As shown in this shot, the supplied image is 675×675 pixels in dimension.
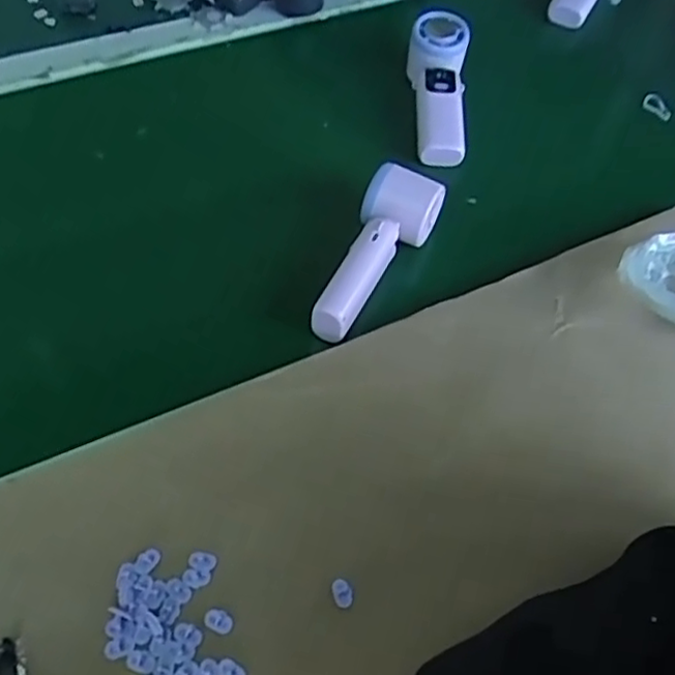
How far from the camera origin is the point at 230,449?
1.552 feet

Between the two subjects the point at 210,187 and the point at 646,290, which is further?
the point at 210,187

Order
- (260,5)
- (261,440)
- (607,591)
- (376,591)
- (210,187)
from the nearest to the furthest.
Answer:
1. (607,591)
2. (376,591)
3. (261,440)
4. (210,187)
5. (260,5)

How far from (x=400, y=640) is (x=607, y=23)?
0.783 meters

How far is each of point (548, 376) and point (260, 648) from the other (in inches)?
11.14

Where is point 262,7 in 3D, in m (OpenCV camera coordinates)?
(-0.082, -0.359, 0.775)

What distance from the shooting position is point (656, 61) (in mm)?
871

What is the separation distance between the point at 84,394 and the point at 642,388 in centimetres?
56.4

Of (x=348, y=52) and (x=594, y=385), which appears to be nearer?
(x=594, y=385)

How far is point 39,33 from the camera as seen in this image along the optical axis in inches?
29.44

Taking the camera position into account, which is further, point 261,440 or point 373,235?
point 373,235

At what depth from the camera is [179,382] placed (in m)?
0.760

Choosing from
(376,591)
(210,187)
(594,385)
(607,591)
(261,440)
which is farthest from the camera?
(210,187)

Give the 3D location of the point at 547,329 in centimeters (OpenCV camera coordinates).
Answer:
(16.1, -0.6, 54.7)

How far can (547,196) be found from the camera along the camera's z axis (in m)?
0.982

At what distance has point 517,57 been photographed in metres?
0.868

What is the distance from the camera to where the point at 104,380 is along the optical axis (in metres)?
0.772

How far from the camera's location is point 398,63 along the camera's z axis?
74.3 cm

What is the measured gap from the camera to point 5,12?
75.9 cm

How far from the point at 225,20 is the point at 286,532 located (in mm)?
569

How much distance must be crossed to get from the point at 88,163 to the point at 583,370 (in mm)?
471

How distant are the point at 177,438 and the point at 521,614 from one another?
0.773 ft

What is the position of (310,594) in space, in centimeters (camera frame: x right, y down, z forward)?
(-1.7, 15.5, 43.0)
